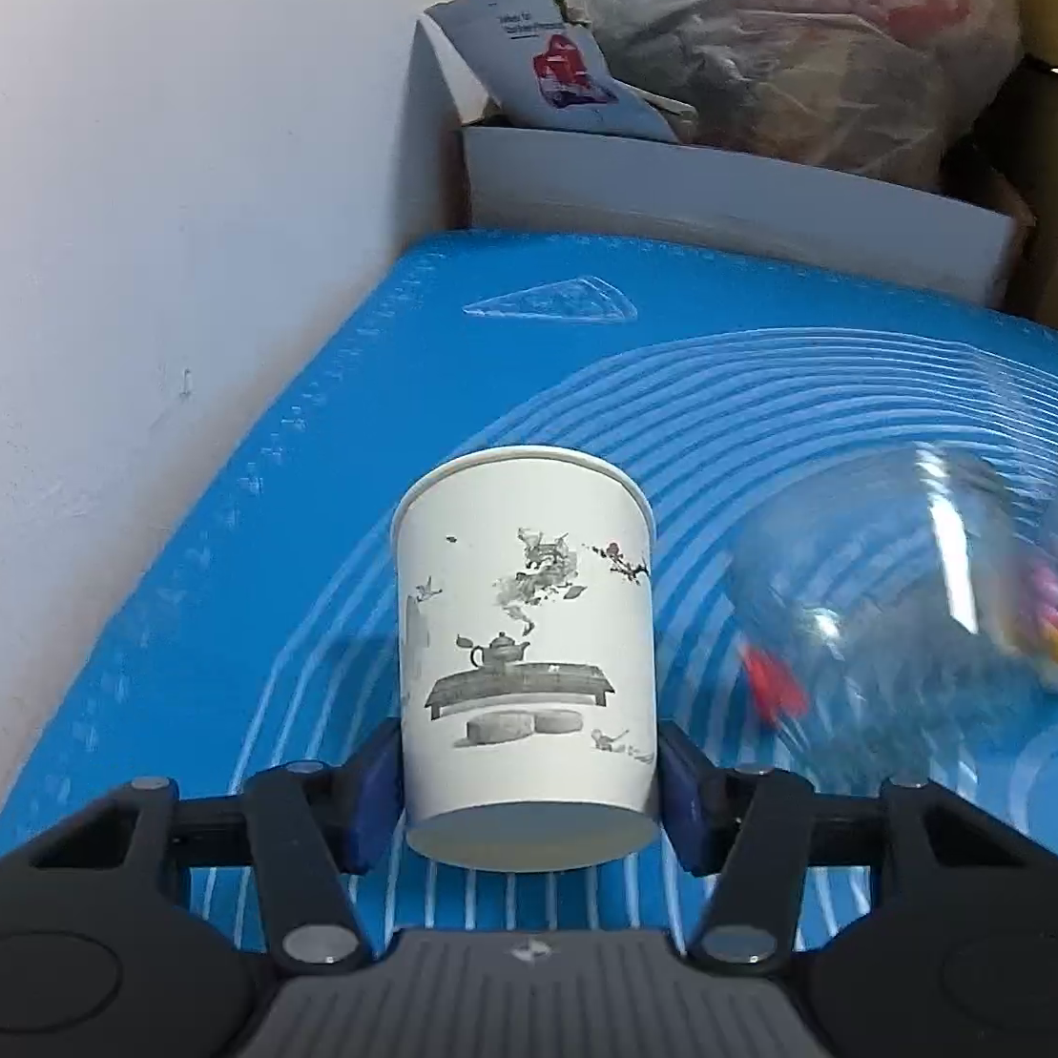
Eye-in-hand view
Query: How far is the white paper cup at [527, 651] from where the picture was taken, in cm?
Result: 12.6 cm.
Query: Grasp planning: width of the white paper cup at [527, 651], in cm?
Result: 5.0 cm.
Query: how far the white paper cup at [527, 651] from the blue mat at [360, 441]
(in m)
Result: 0.177 m.
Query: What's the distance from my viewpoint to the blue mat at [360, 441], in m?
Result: 0.276 m.
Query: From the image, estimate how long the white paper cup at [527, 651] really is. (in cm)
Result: 8.7 cm.
